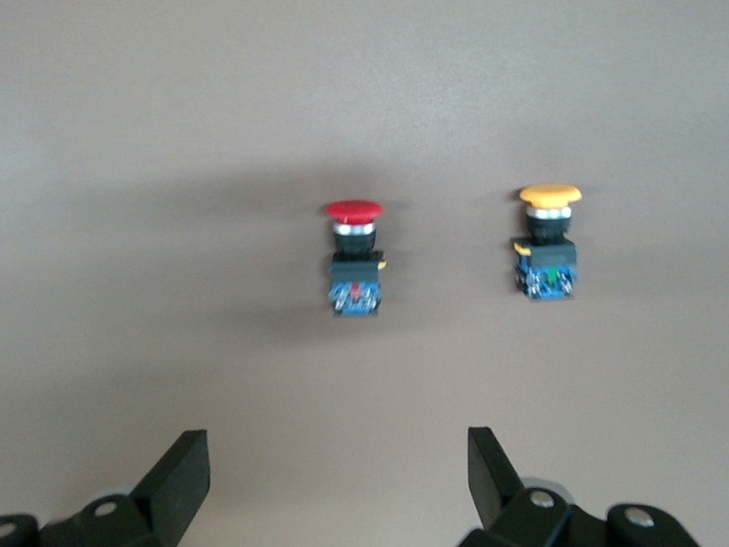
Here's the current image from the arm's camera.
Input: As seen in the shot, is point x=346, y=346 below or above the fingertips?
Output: Above
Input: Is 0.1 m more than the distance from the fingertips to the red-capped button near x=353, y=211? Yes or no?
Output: No
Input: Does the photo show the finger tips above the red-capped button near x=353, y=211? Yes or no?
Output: No
